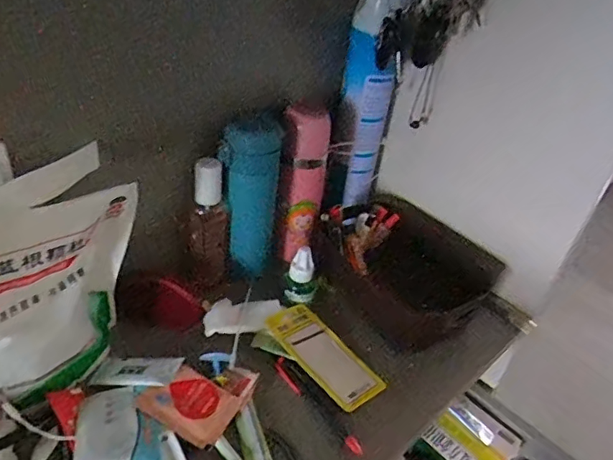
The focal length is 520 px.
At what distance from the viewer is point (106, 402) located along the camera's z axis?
18.78 inches

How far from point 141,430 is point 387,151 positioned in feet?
1.582

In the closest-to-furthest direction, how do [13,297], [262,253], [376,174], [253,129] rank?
[13,297]
[253,129]
[262,253]
[376,174]

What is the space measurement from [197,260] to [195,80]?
20.5 centimetres

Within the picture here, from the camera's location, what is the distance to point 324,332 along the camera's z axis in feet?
1.956

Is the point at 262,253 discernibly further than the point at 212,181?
Yes

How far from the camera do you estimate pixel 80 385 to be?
50.8 cm

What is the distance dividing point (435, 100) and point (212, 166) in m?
0.282

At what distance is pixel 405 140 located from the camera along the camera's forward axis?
72.9cm

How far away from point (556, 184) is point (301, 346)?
0.474 meters

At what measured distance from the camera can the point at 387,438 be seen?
2.193 feet

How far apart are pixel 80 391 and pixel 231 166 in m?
0.274

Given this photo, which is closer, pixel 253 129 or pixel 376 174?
pixel 253 129

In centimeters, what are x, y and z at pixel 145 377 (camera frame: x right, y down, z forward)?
(-15.6, 14.3, 50.2)

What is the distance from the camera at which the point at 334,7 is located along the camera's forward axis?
58.8 centimetres

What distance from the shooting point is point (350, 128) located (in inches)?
26.56

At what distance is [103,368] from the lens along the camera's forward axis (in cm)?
52.3

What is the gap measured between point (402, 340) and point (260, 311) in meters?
0.201

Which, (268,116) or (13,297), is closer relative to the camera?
(13,297)

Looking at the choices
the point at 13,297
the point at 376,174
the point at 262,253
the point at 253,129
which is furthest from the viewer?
the point at 376,174

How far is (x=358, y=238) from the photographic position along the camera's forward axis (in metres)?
0.688

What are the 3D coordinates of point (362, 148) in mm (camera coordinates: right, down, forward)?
(75, -109, 698)

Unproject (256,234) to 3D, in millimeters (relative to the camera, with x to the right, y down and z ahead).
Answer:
(-60, 5, 626)
